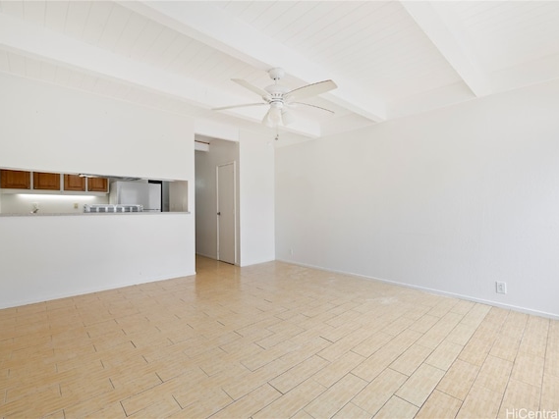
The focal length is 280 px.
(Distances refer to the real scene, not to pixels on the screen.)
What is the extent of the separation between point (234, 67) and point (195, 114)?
5.70 ft

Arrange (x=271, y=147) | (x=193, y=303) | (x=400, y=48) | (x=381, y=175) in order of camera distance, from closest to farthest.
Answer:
(x=400, y=48) < (x=193, y=303) < (x=381, y=175) < (x=271, y=147)

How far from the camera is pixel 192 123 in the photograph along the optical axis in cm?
477

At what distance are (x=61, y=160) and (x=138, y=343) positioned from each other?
263cm

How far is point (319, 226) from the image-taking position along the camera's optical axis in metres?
5.41

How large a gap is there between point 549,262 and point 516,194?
2.58 ft

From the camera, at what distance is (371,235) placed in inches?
182

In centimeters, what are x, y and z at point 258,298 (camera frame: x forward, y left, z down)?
(365, 28, 118)

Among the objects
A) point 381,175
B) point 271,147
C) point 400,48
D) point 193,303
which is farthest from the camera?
point 271,147

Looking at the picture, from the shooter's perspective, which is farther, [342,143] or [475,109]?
[342,143]

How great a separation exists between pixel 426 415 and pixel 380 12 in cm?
291

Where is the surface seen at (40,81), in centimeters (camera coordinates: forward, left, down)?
(335, 295, -158)

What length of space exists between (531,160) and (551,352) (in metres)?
1.97

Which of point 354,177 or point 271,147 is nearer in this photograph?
point 354,177

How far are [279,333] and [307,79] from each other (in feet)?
8.60

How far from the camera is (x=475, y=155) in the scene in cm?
353

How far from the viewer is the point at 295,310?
3.26m

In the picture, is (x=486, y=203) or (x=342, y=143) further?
(x=342, y=143)

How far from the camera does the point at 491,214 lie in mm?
3432

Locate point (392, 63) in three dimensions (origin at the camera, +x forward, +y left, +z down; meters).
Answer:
(3.16, -1.27, -1.65)

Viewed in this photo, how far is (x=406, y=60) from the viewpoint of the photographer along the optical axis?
3112 millimetres

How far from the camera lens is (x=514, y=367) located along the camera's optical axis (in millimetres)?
2168

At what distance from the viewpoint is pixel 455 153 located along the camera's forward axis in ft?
12.2
